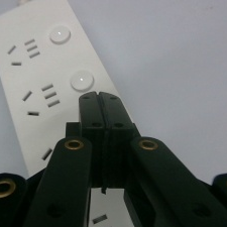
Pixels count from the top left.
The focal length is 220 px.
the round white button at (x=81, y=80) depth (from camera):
14.5 cm
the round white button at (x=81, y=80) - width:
1.4 cm
